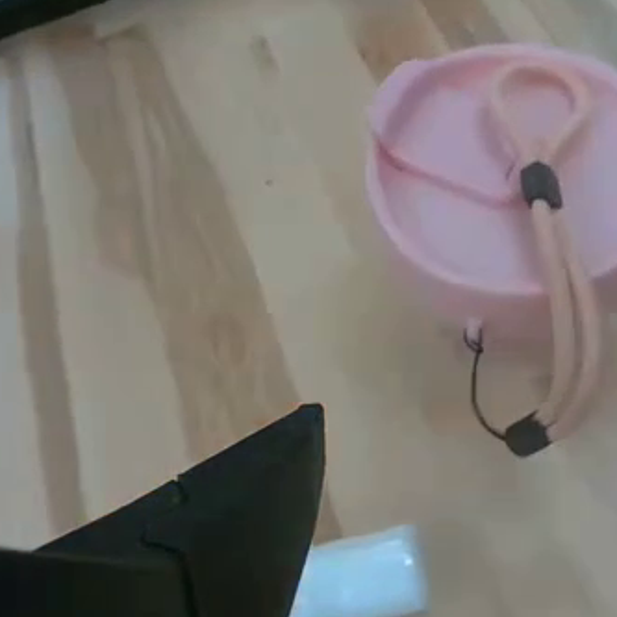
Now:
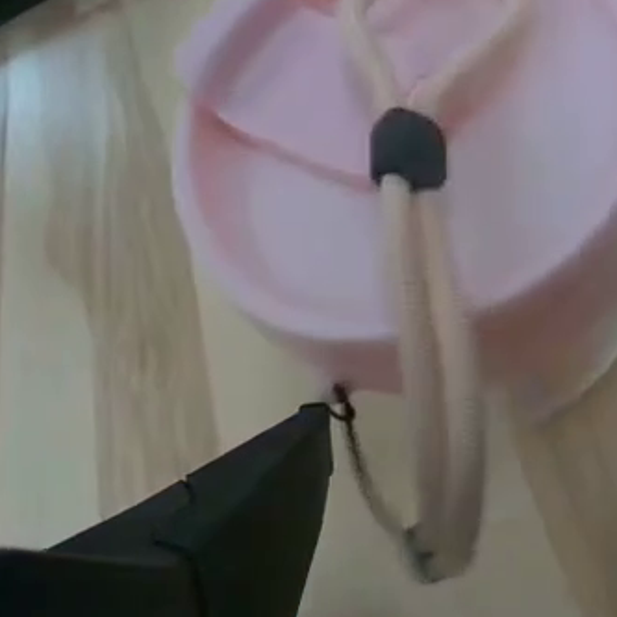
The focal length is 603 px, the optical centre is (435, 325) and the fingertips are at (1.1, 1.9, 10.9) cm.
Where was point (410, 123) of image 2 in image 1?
[544, 170]
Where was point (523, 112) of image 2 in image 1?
[597, 167]
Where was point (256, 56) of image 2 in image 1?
[414, 116]
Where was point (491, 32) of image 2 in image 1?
[572, 117]
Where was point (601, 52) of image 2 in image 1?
out of view
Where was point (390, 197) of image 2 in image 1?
[541, 212]
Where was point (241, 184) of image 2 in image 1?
[409, 199]
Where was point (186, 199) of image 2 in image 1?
[382, 209]
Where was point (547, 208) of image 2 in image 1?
out of view
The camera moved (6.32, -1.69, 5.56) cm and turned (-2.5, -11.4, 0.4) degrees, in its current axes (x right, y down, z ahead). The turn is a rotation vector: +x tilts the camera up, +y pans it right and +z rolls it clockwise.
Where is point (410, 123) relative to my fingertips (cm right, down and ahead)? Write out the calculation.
Same point in image 1: (544, 170)
Lens distortion: small
With the camera's turn undone = (544, 170) rotated by (2.5, 11.4, -0.4) degrees = (675, 130)
Shift in x = 675 - 410 = 265 px
Pixels from centre = 675 - 435 = 240 px
Depth = (focal length * move right - pixels from centre * move ahead) / shift = (603 * 6.32 - 240 * 5.56) / 265 = (3810.96 - 1334.4) / 265 = 2476.56 / 265 = 9.3 cm
Right of the camera = (x - centre x) * depth / focal length = (410 - 435) * 9.3 / 603 = -0.4 cm
Down from the camera = (y - centre y) * depth / focal length = (123 - 325) * 9.3 / 603 = -3.1 cm
Offset = (right, down, depth) - fingertips = (-0.4, -3.1, 9.3) - (1.1, 1.9, 10.9) = (-1.5, -5.0, -1.6) cm
Between the fingers? no
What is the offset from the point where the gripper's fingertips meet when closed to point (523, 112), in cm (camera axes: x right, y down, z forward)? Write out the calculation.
Same point in image 1: (597, 167)
Lens distortion: small
With the camera's turn undone = (597, 167) rotated by (2.5, 11.4, -0.4) degrees = (737, 123)
Shift in x = 737 - 523 = 214 px
Pixels from centre = 737 - 435 = 302 px
Depth = (focal length * move right - pixels from centre * move ahead) / shift = (603 * 6.32 - 302 * 5.56) / 214 = (3810.96 - 1679.12) / 214 = 2131.84 / 214 = 10.0 cm
Right of the camera = (x - centre x) * depth / focal length = (523 - 435) * 10.0 / 603 = 1.5 cm
Down from the camera = (y - centre y) * depth / focal length = (112 - 325) * 10.0 / 603 = -3.5 cm
Offset = (right, down, depth) - fingertips = (1.5, -3.5, 10.0) - (1.1, 1.9, 10.9) = (0.4, -5.4, -0.9) cm
Between the fingers? no
